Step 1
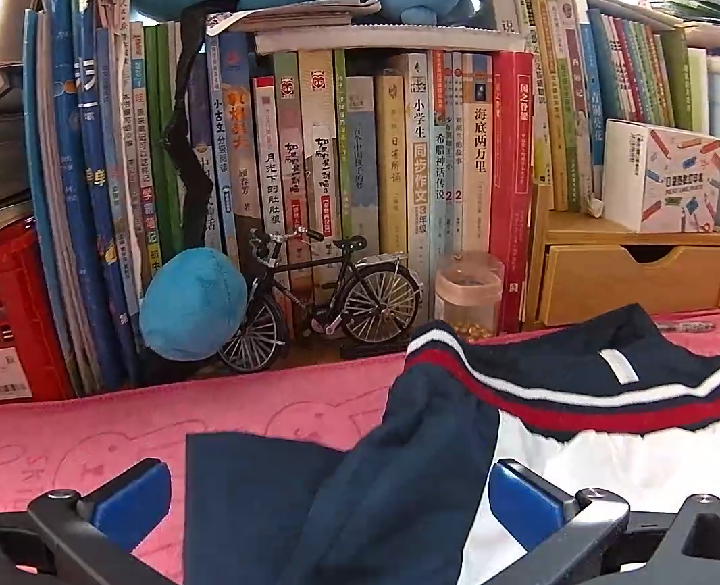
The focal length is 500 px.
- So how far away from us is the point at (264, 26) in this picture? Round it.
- 31 cm.
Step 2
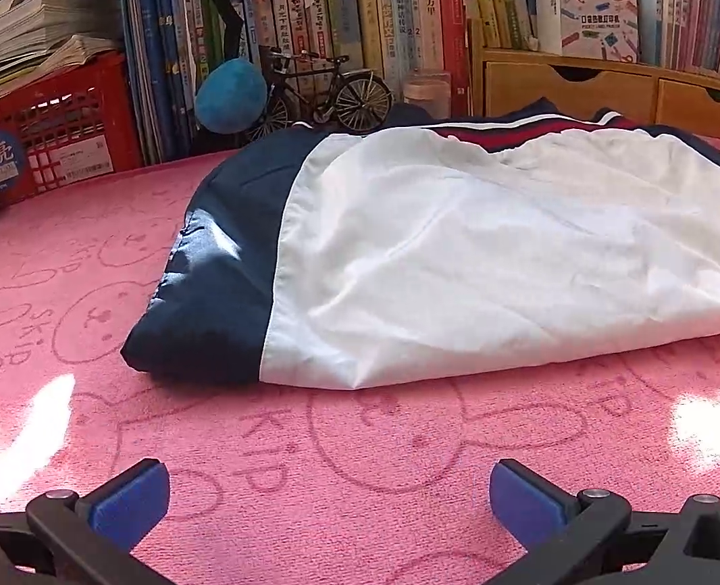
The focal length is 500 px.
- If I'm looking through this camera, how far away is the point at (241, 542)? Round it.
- 14 cm.
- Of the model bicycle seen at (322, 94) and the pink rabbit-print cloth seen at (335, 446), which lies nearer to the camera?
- The pink rabbit-print cloth.
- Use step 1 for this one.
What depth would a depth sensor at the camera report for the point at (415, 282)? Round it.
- 39 cm.
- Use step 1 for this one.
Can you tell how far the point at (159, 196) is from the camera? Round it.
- 31 cm.
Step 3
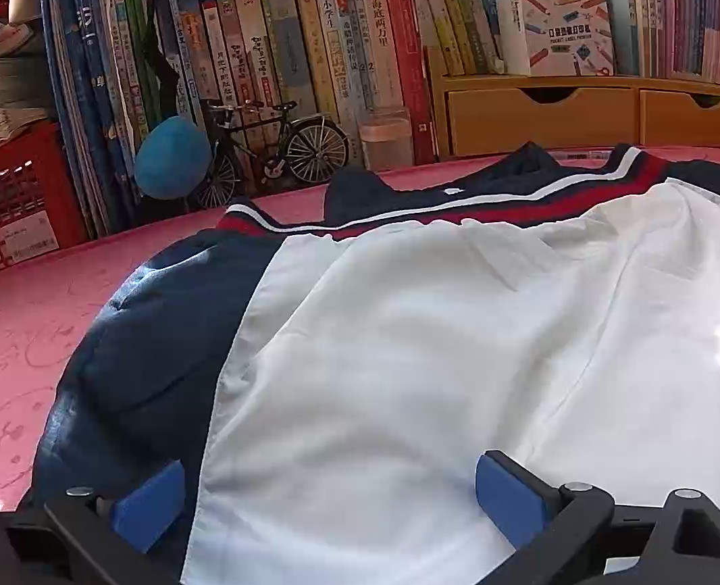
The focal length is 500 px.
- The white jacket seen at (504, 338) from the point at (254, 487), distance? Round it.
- 10 cm.
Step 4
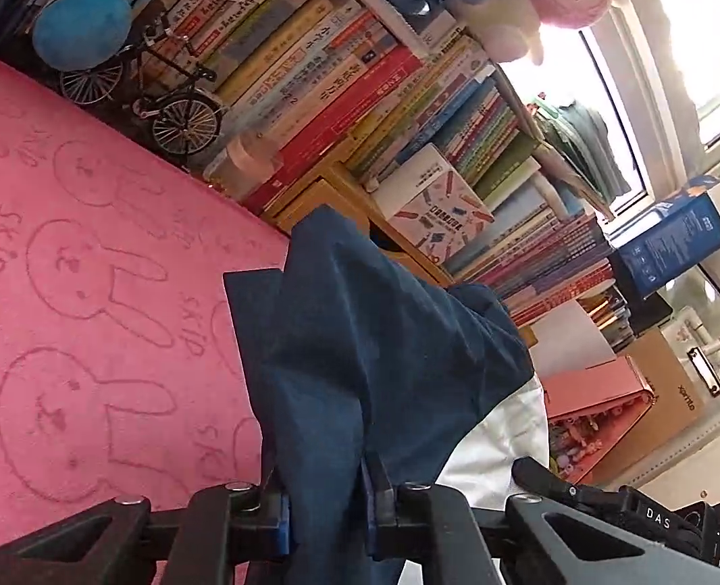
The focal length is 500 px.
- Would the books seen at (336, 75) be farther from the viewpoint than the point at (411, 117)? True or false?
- False.
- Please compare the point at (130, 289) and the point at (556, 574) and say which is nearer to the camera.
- The point at (556, 574).
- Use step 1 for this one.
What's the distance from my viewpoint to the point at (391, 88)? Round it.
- 36 cm.
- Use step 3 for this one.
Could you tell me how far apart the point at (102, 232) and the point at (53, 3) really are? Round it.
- 24 cm.
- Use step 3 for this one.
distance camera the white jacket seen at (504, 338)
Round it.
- 18 cm.
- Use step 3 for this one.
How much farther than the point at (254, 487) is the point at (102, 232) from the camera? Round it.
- 31 cm.
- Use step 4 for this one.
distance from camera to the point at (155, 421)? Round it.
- 24 cm.
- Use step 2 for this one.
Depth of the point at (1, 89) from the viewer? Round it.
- 34 cm.
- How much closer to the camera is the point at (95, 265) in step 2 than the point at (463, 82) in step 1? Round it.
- 5 cm.
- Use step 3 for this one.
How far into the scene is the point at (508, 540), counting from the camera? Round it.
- 12 cm.
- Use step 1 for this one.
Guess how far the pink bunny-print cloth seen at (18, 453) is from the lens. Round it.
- 26 cm.
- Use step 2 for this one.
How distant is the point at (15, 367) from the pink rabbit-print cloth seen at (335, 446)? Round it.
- 18 cm.
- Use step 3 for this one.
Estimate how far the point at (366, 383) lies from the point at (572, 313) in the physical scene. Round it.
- 9 cm.
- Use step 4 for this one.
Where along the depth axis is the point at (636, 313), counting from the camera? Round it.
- 81 cm.
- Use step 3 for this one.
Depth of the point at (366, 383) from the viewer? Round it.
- 16 cm.
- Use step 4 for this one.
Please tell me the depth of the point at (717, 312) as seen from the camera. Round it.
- 80 cm.
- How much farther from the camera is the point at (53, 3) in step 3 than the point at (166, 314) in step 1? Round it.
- 5 cm.
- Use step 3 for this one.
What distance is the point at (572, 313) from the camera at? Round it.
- 19 cm.
